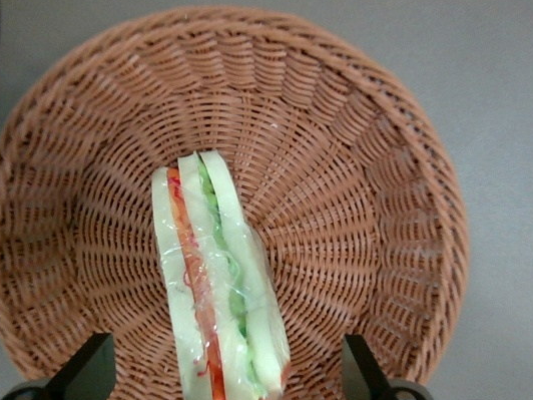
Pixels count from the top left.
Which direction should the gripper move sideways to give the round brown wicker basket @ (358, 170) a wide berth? left
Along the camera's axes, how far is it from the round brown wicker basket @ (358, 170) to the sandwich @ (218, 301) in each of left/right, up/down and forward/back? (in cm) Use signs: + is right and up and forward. (-8.6, -7.2, -7.0)
